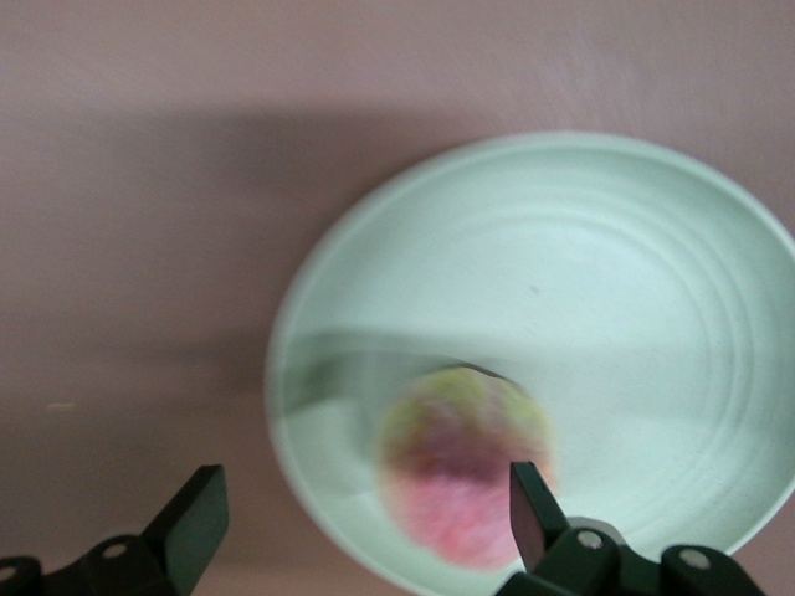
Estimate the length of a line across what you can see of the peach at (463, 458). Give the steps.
Real size ~ 7.6 cm
Edge pixels: (421, 546), (503, 378)
Size in pixels = sqrt((503 - 421)**2 + (546 - 378)**2) = 187 px
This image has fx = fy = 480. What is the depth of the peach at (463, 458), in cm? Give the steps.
Depth = focal length * real size / size in pixels = 480 * 7.6 / 187 = 19.5 cm
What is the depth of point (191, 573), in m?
0.12
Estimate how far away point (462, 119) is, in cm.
19.0
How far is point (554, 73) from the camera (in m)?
0.18
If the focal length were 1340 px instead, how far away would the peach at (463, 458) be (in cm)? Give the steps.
Depth = focal length * real size / size in pixels = 1340 * 7.6 / 187 = 54.5 cm
